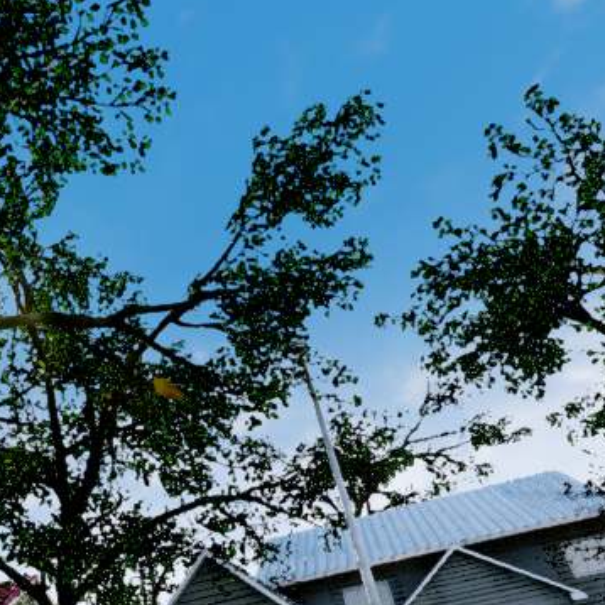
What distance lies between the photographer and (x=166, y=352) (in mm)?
12017

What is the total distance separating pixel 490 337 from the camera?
57.8 feet

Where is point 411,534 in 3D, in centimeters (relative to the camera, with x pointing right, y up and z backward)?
(493, -1095, -2495)

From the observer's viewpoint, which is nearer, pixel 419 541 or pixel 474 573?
pixel 474 573

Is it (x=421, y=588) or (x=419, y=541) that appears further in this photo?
(x=419, y=541)

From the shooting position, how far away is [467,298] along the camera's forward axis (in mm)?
10834

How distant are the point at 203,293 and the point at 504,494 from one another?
19.7 m

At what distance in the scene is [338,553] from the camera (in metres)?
24.6

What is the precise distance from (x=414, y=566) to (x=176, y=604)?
37.5 feet

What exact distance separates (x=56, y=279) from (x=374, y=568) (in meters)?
18.1

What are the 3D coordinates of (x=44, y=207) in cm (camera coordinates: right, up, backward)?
(-663, 238, -1343)

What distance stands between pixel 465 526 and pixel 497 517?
4.82 feet

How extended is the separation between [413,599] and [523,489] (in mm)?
10655

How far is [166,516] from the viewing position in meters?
16.2

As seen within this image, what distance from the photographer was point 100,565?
14844 mm

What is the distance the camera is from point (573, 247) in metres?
10.5

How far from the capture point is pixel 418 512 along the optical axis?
27681mm

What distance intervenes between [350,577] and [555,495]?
33.0 feet

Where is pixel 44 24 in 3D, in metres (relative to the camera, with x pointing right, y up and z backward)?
(-5.05, 5.25, -10.72)

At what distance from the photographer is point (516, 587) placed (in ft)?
64.5
